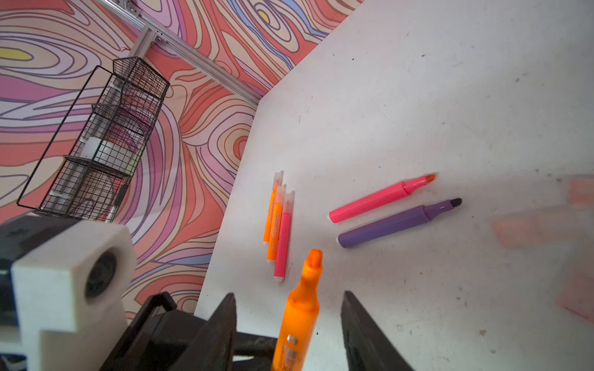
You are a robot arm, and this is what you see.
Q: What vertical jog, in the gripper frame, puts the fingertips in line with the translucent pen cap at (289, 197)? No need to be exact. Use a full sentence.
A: For the arm to point straight at the translucent pen cap at (289, 197), its up/down shift in the tool frame is 0.10 m down.
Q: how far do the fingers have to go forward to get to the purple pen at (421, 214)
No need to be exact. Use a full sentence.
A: Moving straight along its axis, the tool tip reaches the level of the purple pen at (421, 214) after 0.09 m.
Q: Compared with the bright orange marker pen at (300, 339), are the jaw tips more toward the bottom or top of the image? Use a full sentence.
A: The jaw tips are closer to the top edge than the bright orange marker pen at (300, 339).
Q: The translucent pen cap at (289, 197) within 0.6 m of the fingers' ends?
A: yes
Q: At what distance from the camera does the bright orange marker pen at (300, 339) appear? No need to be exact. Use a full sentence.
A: From the viewpoint of this photo, the bright orange marker pen at (300, 339) is 0.10 m away.
